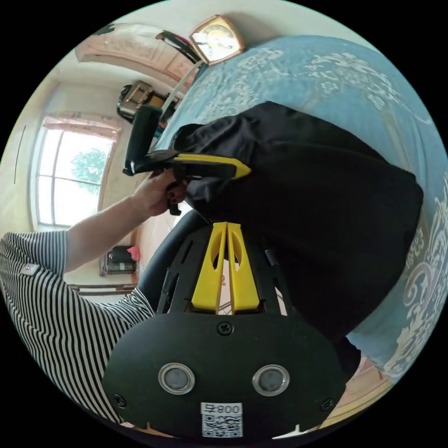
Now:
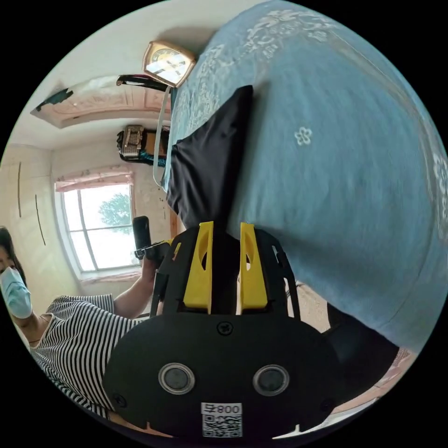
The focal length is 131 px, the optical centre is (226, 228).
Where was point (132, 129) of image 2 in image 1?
[141, 86]
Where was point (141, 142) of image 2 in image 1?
[143, 102]
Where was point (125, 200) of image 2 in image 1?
[100, 156]
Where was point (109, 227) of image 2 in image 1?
[76, 181]
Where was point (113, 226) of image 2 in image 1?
[80, 180]
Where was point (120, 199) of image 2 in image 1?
[96, 154]
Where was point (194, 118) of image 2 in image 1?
[219, 101]
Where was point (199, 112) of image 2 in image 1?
[227, 99]
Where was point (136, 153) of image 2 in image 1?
[134, 112]
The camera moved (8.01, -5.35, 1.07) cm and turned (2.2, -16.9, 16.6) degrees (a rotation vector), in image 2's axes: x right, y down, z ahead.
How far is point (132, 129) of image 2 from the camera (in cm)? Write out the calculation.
Match in image 1: (141, 86)
Lens distortion: too large to triangulate
Depth ≈ 163.2 cm
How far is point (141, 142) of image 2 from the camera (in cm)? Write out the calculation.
Match in image 1: (143, 102)
Lens distortion: too large to triangulate
Depth ≈ 191.6 cm
